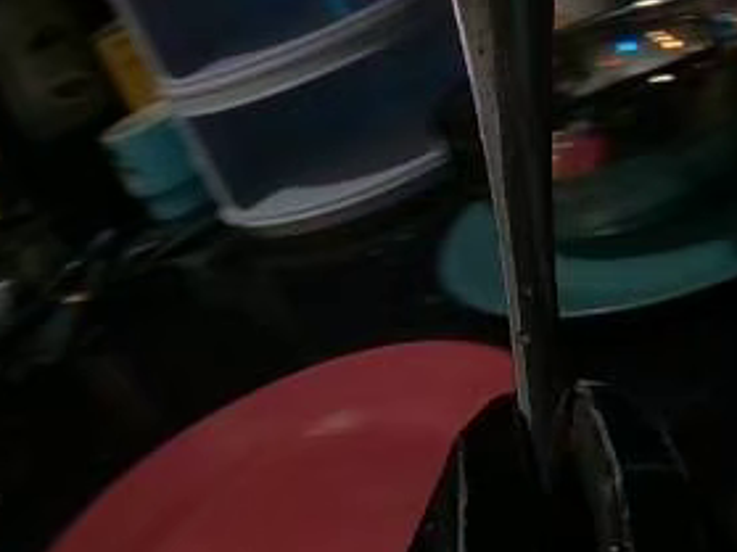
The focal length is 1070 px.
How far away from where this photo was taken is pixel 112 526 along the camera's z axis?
1.416 feet

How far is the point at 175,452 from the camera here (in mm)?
457

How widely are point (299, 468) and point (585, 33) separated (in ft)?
0.88

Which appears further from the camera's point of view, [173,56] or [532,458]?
[173,56]

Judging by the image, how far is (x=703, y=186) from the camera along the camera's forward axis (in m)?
0.44

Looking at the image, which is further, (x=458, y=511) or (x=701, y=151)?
(x=701, y=151)

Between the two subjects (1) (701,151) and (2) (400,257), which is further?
(2) (400,257)

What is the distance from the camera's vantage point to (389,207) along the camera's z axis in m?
0.68

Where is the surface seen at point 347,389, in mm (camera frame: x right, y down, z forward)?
(-8, 47, 450)

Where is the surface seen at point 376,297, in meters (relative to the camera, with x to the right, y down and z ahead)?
(0.006, 0.011, 0.562)

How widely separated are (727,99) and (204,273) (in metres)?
0.40

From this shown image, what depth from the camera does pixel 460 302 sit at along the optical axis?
50.5 cm

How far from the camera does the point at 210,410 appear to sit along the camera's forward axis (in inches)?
20.74

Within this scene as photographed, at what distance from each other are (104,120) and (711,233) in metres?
0.62

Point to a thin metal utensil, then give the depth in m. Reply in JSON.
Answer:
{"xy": [495, 46], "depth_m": 0.103}

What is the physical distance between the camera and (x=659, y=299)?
0.41 metres

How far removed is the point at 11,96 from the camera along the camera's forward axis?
89.0 cm

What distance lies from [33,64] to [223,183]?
0.26 meters
